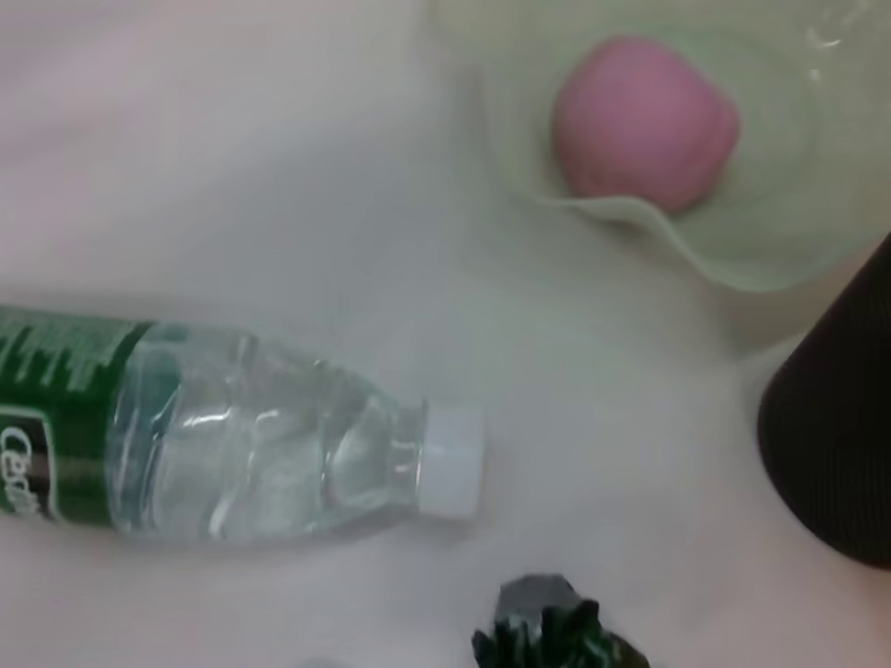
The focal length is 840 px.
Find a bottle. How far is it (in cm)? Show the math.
Position in the image: (171, 432)
Edges: (227, 542), (246, 334)
Apparent span = √((246 - 227)² + (542 - 334)²) = 209 px
Real span ≈ 5.8 cm
Distance from the camera = focal length · real span / apparent span = 840 · 5.8 / 209 = 23.3 cm
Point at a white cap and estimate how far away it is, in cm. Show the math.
Position in the image: (453, 448)
Edges: (448, 518), (455, 408)
Apparent span = √((455 - 448)² + (518 - 408)²) = 110 px
Real span ≈ 3.1 cm
Distance from the camera = focal length · real span / apparent span = 840 · 3.1 / 110 = 23.7 cm
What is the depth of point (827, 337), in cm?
23.2
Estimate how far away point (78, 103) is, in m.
0.34
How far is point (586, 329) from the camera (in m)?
0.30
